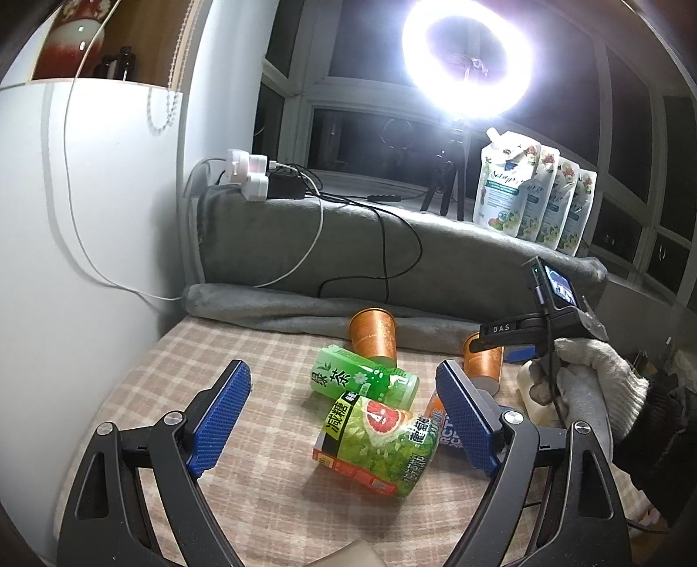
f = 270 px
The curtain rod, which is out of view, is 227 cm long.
Along the viewing direction, how far away is the plaid table at x=262, y=480? (in centimetres) Round it.
21 cm.
farther from camera: the green grapefruit can at x=379, y=445 or the green tea can at x=364, y=380?
The green tea can.
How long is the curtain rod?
The curtain rod is 227 cm long.
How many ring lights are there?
Just one
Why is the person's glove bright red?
The glove isn't red; it is white and grey.
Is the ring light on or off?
The ring light is on.
